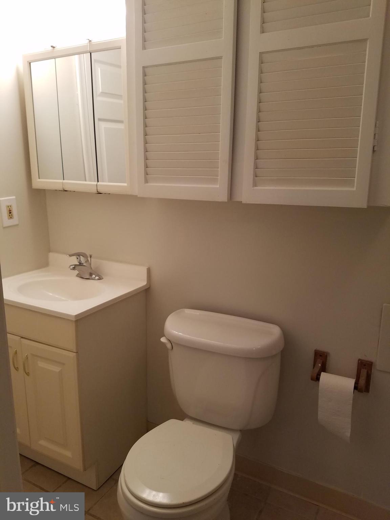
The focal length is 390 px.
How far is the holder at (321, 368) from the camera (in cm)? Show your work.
Edges: (312, 366), (371, 379)
Real size ≈ 22.0 cm
Apparent size = sqrt((371 - 312)^2 + (379 - 366)^2) = 60 px
Distance from the camera = focal length * real size / apparent size = 390 * 22.0 / 60 = 143.0 cm
